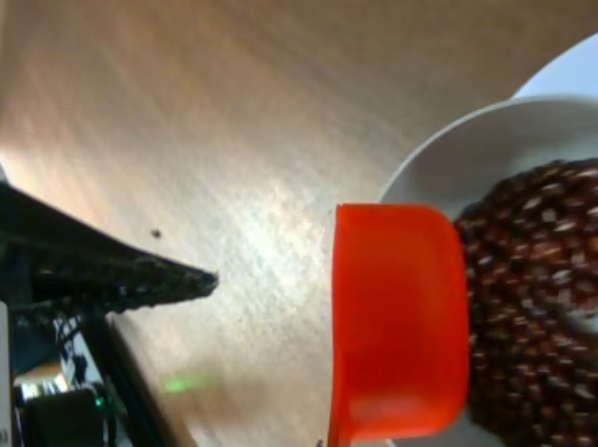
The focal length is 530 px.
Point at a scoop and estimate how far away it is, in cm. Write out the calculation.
Position in the image: (398, 288)
Endpoints: (334, 337), (467, 341)
Span in the image = √((467 − 334)² + (341 − 337)²) = 133 px
True span ≈ 3.3 cm
Depth = focal length × true span / span in the image = 530 × 3.3 / 133 = 13.2 cm
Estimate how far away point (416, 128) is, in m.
0.266
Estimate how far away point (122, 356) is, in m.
0.522
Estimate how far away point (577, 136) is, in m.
0.157
